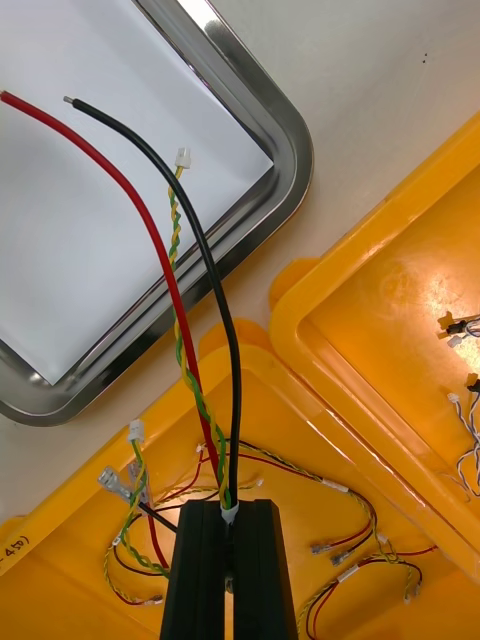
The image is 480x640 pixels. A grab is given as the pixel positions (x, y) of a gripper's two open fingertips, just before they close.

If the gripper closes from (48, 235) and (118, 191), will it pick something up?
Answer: No

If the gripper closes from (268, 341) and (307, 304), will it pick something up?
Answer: No

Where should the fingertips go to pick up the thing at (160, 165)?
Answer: [[163, 215], [211, 181]]

